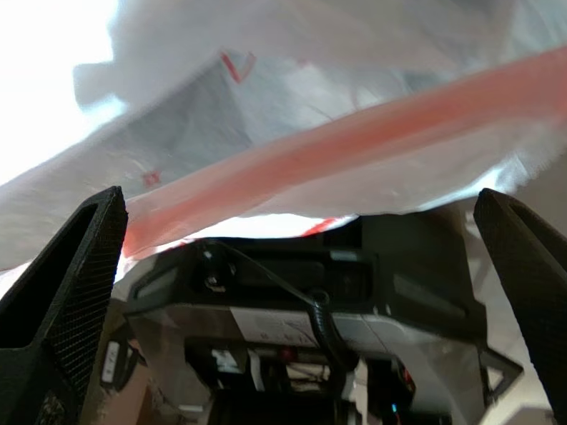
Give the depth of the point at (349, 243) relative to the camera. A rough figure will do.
The point at (349, 243) sits about 57 cm away.

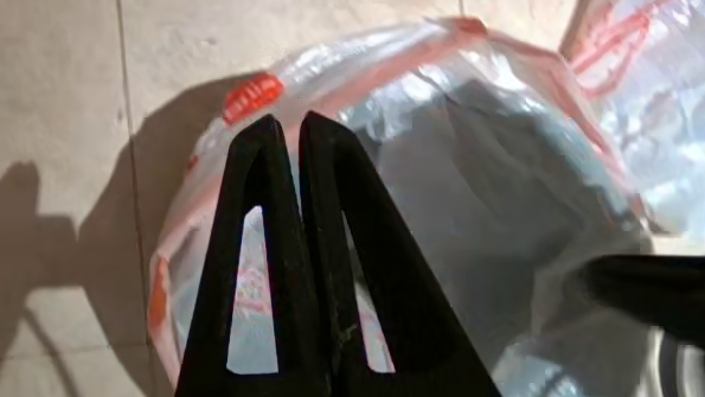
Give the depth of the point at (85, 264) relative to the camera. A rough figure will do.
The point at (85, 264) sits about 60 cm away.

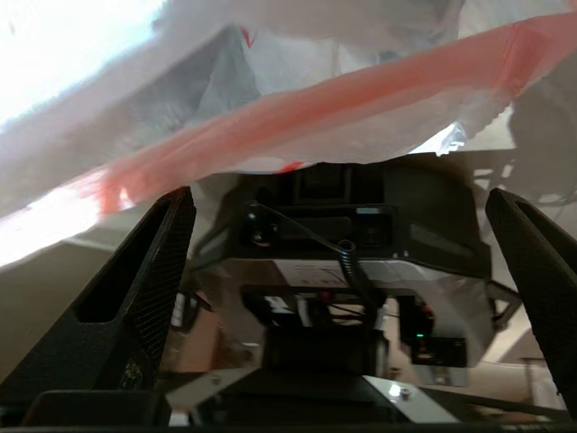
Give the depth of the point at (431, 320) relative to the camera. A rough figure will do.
The point at (431, 320) sits about 67 cm away.

